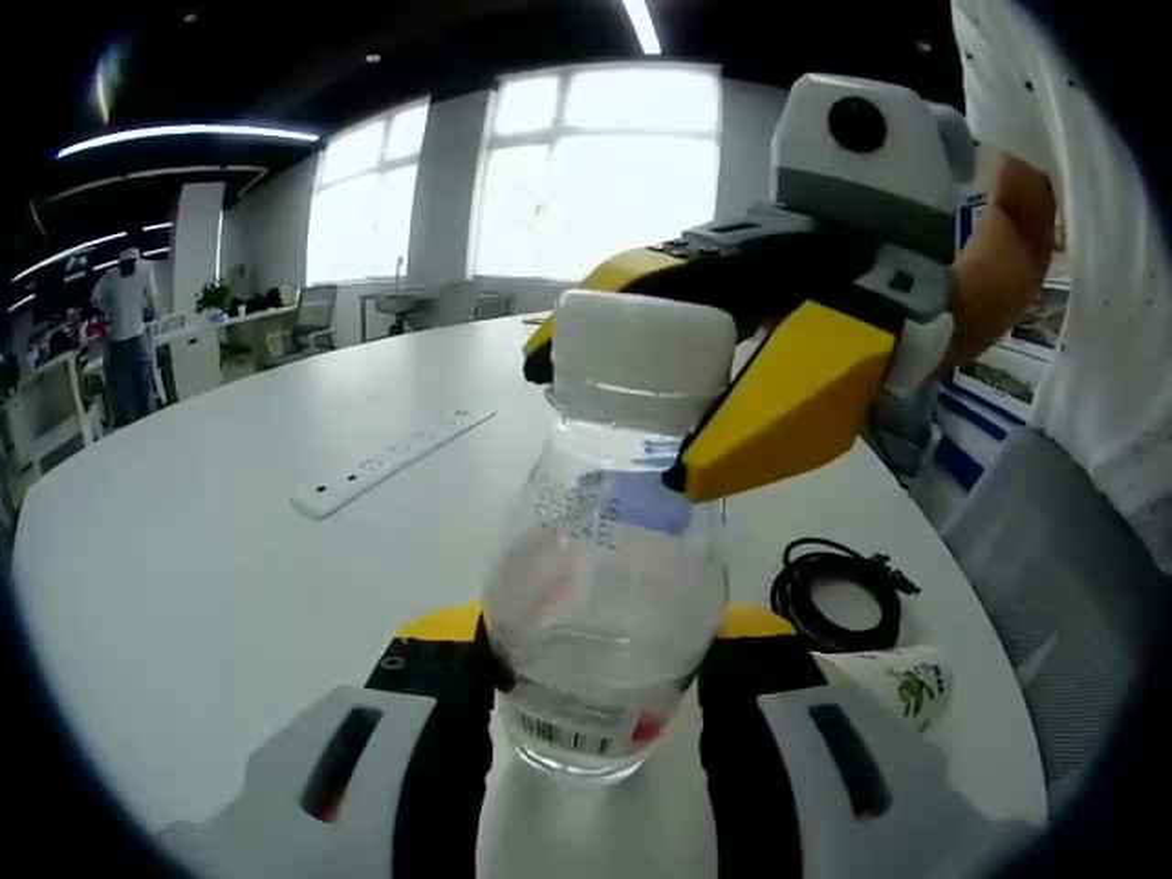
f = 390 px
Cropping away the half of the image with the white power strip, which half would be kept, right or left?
right
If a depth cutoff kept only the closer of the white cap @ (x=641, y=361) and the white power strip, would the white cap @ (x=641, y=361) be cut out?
no
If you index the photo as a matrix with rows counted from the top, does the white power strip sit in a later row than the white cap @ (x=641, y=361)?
yes
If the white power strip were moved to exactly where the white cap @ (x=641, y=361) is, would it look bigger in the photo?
yes
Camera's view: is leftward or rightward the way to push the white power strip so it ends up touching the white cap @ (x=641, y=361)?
rightward
